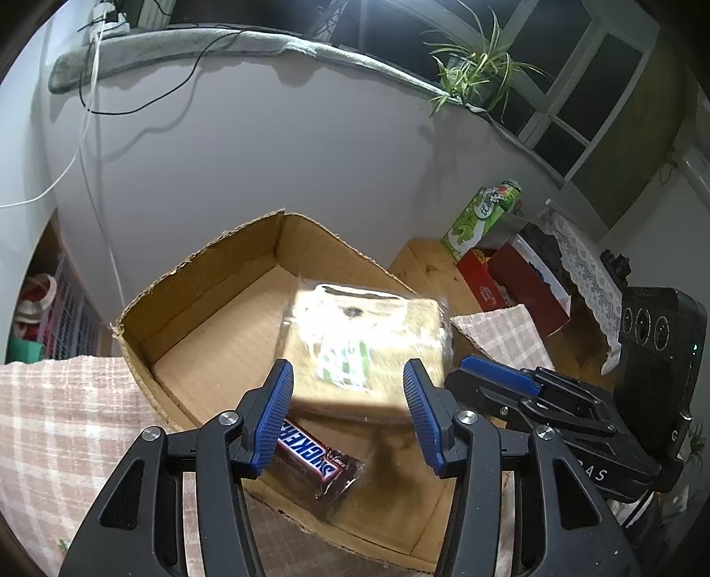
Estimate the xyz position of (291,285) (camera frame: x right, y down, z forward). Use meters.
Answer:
(-0.053, -0.009, 0.245)

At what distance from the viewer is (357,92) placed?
0.404 metres

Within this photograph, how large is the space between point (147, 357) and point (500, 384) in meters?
0.227

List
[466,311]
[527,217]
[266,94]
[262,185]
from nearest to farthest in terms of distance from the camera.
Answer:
[266,94], [262,185], [466,311], [527,217]

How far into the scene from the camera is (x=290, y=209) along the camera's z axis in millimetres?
586

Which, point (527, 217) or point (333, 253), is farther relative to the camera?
point (527, 217)

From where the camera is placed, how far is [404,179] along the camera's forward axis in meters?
0.624

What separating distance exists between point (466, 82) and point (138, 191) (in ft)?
2.191

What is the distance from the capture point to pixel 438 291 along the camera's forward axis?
29.64 inches

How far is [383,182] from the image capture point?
61.4 centimetres

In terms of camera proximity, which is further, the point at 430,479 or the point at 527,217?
the point at 527,217

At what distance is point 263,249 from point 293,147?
343 millimetres

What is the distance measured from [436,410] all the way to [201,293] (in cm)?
17.5

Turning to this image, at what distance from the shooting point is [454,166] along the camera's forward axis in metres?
0.631

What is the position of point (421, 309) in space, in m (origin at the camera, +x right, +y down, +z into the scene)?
(0.049, 0.009, 0.182)

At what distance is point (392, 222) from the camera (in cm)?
74.5

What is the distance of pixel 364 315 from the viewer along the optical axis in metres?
0.180

